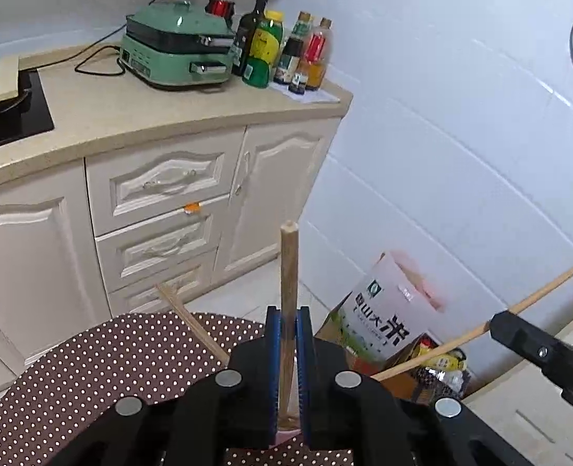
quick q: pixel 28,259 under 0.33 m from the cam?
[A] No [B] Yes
A
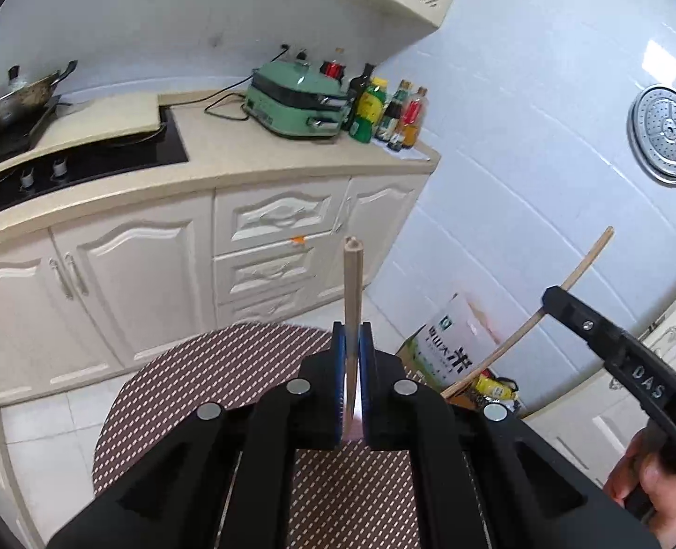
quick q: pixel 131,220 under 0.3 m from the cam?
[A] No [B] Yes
A
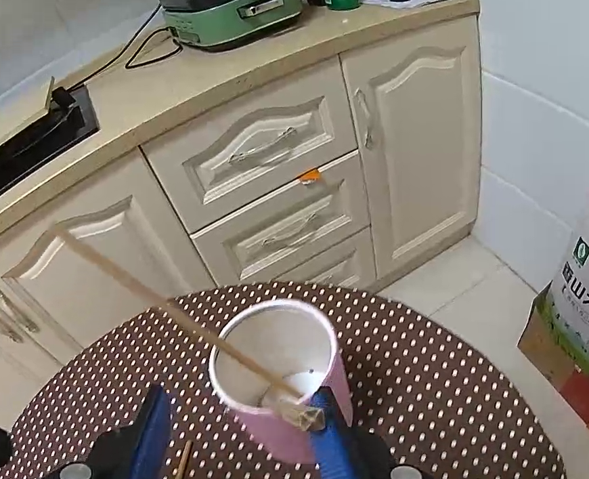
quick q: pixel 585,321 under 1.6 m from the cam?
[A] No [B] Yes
B
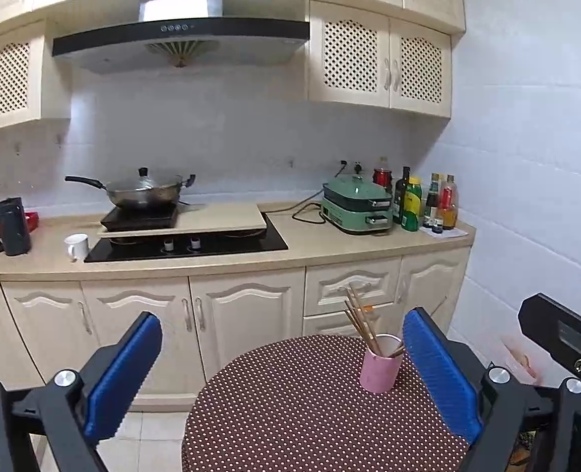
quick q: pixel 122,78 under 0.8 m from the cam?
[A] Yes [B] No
B
